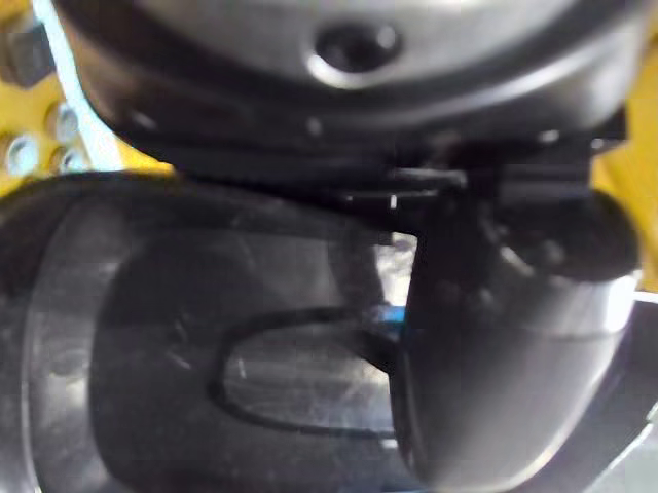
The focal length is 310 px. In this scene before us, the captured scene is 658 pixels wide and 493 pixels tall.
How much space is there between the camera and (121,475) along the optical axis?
0.324 feet

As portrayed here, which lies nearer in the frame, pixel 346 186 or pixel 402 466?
pixel 346 186

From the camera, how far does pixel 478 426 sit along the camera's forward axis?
5.4cm

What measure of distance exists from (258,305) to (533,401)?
7.0 centimetres

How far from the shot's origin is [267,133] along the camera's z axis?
0.164ft

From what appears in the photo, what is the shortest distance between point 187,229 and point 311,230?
0.032m

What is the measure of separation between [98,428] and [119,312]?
37 mm

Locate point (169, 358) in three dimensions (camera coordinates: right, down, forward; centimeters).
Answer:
(-5.3, 2.9, 9.4)

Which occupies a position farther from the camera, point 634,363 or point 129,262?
point 634,363

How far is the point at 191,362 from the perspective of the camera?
0.311 feet

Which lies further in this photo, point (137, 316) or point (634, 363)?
point (634, 363)

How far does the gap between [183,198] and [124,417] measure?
0.238ft

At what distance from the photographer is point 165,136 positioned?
5.2cm

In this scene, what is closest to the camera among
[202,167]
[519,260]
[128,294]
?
[519,260]

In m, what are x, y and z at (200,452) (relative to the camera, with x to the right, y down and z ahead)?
(-0.044, 0.059, 0.096)

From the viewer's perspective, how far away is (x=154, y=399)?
94 mm

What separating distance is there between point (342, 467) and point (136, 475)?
0.223 feet

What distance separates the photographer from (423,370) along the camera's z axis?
0.060m

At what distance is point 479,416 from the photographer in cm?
5.3

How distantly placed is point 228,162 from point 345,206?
1.24 inches

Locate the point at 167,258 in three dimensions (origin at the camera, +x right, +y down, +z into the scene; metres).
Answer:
(-0.046, -0.001, 0.080)

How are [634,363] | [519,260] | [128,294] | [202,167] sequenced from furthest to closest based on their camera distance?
1. [634,363]
2. [128,294]
3. [202,167]
4. [519,260]

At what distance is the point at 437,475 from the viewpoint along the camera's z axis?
0.064 meters
